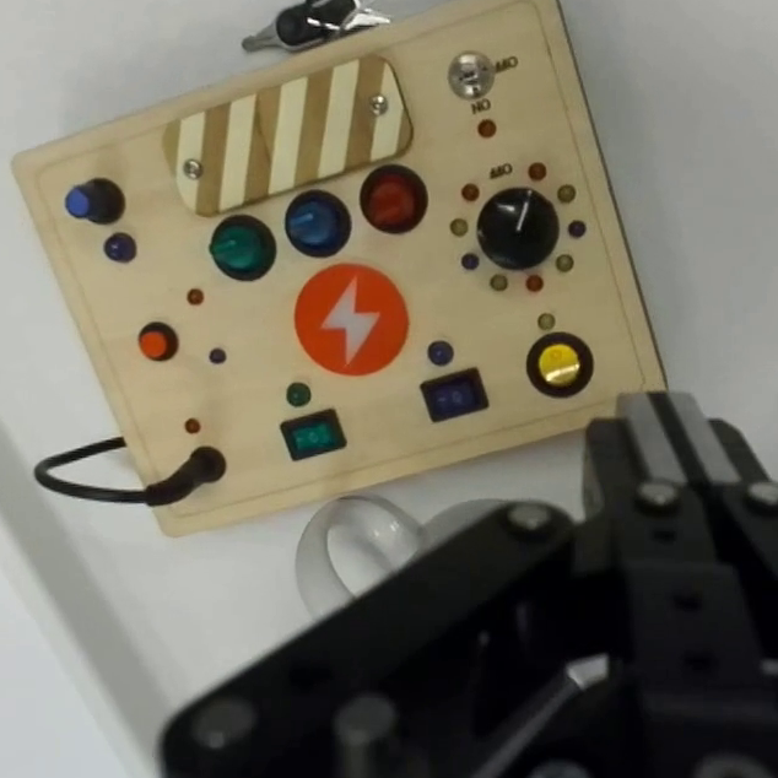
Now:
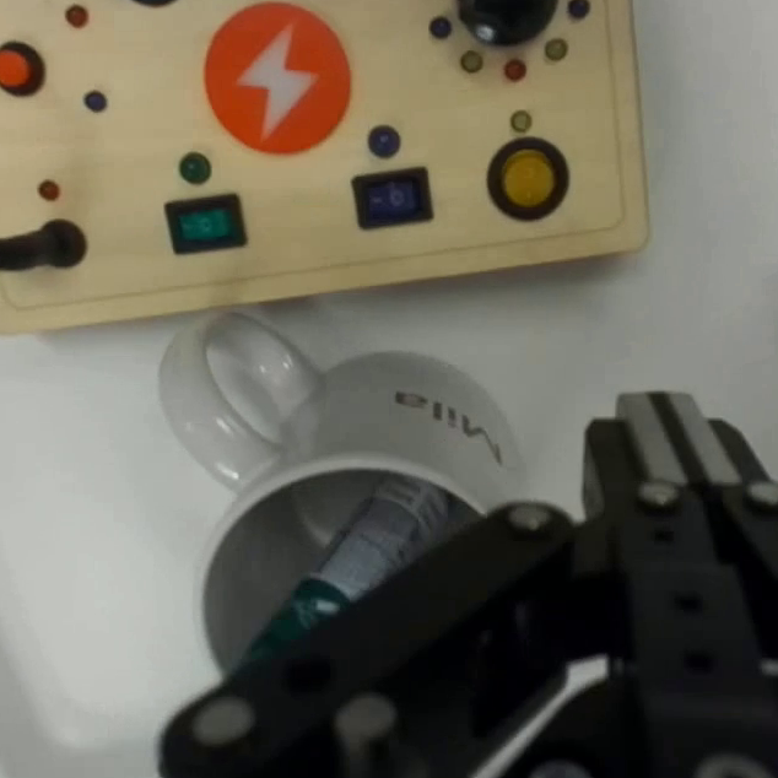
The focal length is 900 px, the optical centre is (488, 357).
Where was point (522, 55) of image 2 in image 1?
[538, 271]
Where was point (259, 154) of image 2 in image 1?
[345, 376]
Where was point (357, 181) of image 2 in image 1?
[424, 386]
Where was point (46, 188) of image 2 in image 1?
[190, 424]
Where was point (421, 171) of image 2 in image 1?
[473, 371]
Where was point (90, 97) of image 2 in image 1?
[213, 354]
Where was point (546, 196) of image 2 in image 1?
[577, 376]
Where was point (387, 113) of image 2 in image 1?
[439, 332]
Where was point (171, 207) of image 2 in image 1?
[285, 426]
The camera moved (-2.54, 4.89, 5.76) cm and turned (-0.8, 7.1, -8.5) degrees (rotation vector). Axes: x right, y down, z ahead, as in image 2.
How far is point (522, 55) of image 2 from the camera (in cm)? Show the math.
In image 1: (538, 271)
Lens distortion: small
Corrected for the turn = (538, 271) rotated by (0.8, -7.1, 8.5) degrees = (440, 258)
Parallax in y = 258 − 55 = 203 px
Pixels from centre = 258 − 357 = -99 px
Depth = (focal length × move down − pixels from centre × move ahead) ÷ parallax = (900 × 4.89 − (-99) × 5.76) ÷ 203 = (4401 − (-570.24)) ÷ 203 = 4971.24 ÷ 203 = 24.5 cm
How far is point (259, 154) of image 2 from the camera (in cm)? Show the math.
In image 1: (345, 376)
Lens distortion: small
Corrected for the turn = (345, 376) rotated by (0.8, -7.1, 8.5) degrees = (228, 333)
Parallax in y = 333 − 154 = 179 px
Pixels from centre = 333 − 357 = -24 px
Depth = (focal length × move down − pixels from centre × move ahead) ÷ parallax = (900 × 4.89 − (-24) × 5.76) ÷ 179 = (4401 − (-138.24)) ÷ 179 = 4539.24 ÷ 179 = 25.4 cm
